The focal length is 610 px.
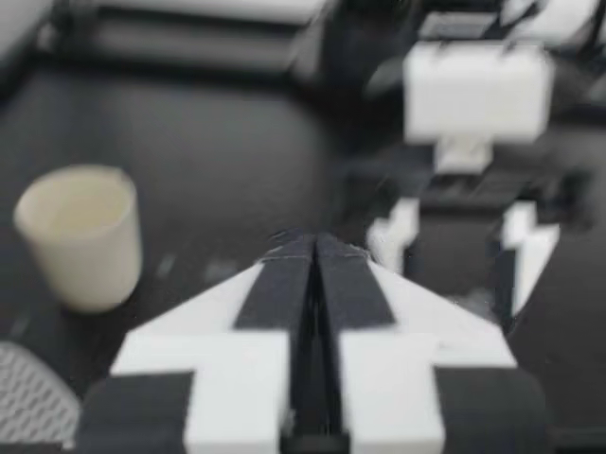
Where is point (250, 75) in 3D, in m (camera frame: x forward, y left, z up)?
(0.676, 0.080, 0.166)

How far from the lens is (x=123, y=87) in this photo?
2.185ft

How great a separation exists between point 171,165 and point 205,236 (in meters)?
0.103

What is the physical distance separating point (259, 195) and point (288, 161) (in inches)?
2.33

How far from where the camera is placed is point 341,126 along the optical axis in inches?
25.26

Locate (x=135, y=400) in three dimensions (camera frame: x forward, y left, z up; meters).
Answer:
(0.057, 0.017, -0.017)

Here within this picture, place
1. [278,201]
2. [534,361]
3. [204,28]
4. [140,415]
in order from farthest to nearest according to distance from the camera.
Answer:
[204,28], [278,201], [534,361], [140,415]

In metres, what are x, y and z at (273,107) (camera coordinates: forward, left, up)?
(0.660, 0.053, 0.127)

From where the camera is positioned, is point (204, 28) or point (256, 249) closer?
point (256, 249)

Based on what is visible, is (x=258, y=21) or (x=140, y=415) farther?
(x=258, y=21)

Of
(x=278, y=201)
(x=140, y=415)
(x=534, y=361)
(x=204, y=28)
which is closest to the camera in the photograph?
(x=140, y=415)

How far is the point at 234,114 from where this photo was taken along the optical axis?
0.641 meters

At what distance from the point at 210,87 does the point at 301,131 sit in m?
0.130

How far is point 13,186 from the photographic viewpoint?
539 millimetres

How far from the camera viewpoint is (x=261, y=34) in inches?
29.91

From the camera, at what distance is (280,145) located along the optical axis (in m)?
0.608

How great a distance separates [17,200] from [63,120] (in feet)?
0.395

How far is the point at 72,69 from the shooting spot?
67.7 centimetres

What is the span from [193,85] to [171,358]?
2.144ft

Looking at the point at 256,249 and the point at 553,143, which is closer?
the point at 256,249

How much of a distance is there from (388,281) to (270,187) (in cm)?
47.6

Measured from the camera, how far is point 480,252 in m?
0.529

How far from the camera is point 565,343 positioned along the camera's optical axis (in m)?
0.451
